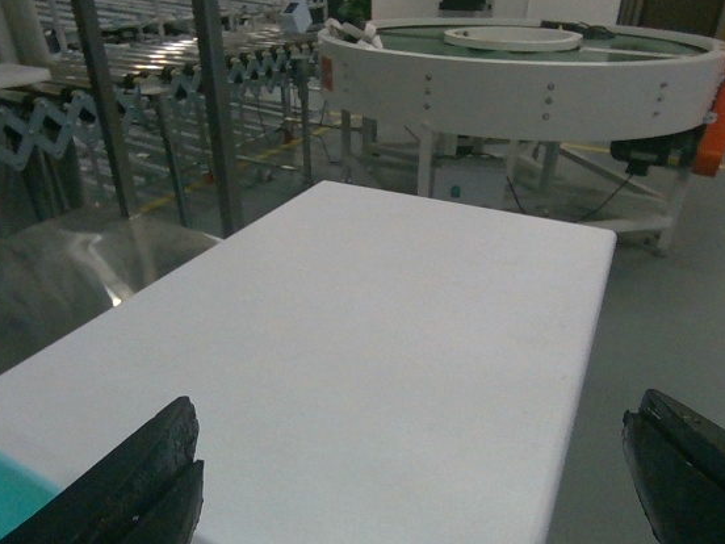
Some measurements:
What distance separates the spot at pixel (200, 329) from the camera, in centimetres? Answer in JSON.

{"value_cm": 56.3}

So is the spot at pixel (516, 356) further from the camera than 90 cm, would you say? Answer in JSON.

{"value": false}

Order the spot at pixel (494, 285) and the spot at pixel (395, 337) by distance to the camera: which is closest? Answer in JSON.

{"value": "spot at pixel (395, 337)"}

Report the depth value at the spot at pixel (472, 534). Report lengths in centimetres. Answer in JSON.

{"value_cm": 34.9}

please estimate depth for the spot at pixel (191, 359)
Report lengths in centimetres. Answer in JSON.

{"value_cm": 51.7}

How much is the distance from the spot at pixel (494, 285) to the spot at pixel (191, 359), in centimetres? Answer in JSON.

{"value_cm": 35.4}

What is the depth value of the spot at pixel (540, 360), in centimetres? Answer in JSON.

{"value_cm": 51.1}

